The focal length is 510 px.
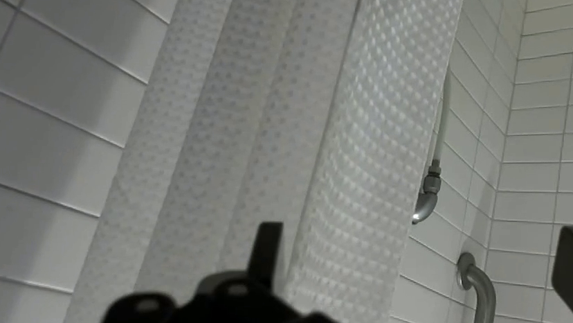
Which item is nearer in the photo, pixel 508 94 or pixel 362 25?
pixel 362 25

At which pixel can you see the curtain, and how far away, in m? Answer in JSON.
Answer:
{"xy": [335, 115], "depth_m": 0.272}

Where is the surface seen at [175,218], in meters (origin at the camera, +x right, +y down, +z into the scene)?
(-0.068, 0.036, 0.320)

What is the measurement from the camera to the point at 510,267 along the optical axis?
3.607 ft

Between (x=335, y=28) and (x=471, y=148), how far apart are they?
933mm

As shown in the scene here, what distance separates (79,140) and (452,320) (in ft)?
2.833

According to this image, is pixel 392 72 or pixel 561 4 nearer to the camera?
pixel 392 72

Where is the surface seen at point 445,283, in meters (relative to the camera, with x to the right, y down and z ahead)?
(0.341, 0.262, 1.052)

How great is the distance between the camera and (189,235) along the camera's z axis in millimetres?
313

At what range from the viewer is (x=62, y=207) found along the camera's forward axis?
0.513 m

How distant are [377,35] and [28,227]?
14.88 inches

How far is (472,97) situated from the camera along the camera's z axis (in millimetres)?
1126

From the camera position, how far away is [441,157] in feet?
3.385

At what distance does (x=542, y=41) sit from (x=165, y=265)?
4.097 feet

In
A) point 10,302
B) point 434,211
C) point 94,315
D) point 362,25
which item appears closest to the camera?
point 362,25

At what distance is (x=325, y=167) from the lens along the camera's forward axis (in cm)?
27.2

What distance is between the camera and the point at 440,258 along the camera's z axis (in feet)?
3.389

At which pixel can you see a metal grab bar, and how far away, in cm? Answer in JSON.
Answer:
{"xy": [486, 309], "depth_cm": 102.5}

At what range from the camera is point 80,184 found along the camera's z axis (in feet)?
1.716
